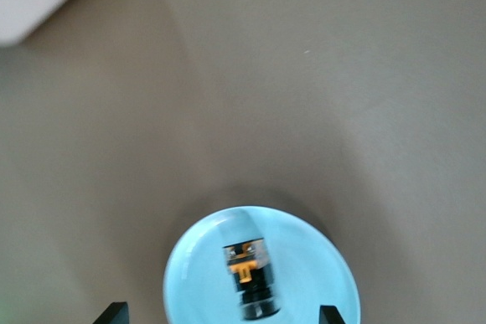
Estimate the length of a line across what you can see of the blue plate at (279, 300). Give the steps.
Physical size ≈ 18.2 cm
Edge pixels: (164, 300), (359, 300)
Apparent size = 359 - 164 = 195 px
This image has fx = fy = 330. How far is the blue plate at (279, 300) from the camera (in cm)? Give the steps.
Distance = focal length × physical size / apparent size = 330 × 18.2 / 195 = 30.8 cm
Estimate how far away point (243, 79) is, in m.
0.290
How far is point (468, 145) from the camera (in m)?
0.247
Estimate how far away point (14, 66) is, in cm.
36.0
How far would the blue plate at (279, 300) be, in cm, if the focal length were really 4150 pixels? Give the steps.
Distance = focal length × physical size / apparent size = 4150 × 18.2 / 195 = 387.3 cm
